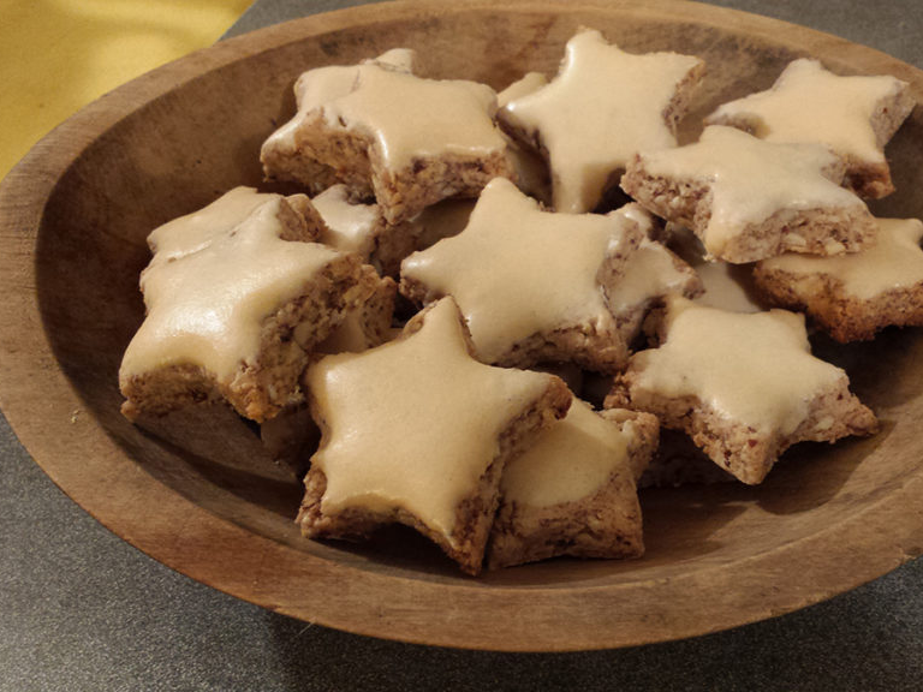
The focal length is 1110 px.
* **the glazed star cookie at (420, 436) span across:** 5 cm
